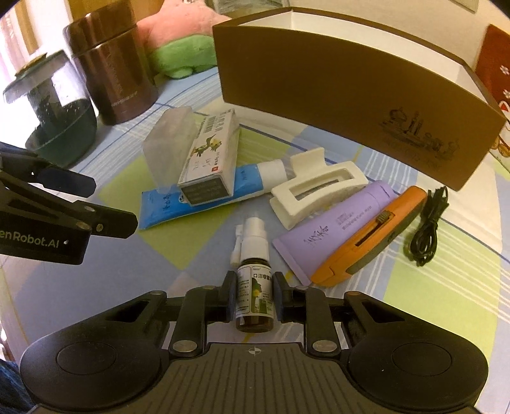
Q1. Would a robot be mistaken if it reported that the spray bottle at pixel (250,255) appears right of the blue tube in the camera image?
A1. no

Q2. Which of the blue tube or the spray bottle at pixel (250,255) would come nearer the other if slid leftward in the camera's view?
A2. the spray bottle

Q3. Compared with the right side of the image, does the left side show more or less of the brown box at pixel (367,82)?
A3. less

Q4. Were the two exactly the same model, which would appear bigger in this gripper's view, the blue tube or the spray bottle at pixel (250,255)?
A4. the spray bottle

